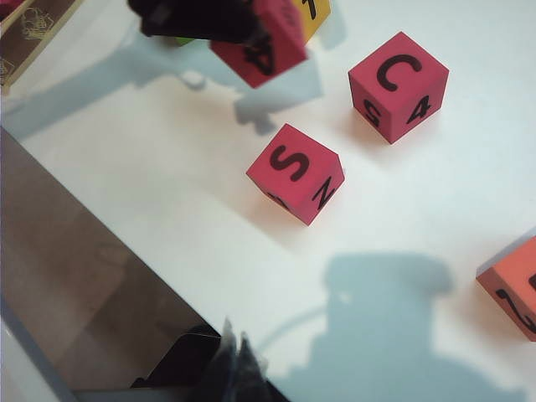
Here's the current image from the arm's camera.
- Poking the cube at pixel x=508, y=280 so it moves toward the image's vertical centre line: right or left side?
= right
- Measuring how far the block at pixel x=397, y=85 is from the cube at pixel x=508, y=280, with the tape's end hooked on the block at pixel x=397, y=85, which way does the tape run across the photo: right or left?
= right
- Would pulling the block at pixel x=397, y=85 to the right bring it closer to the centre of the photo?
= no
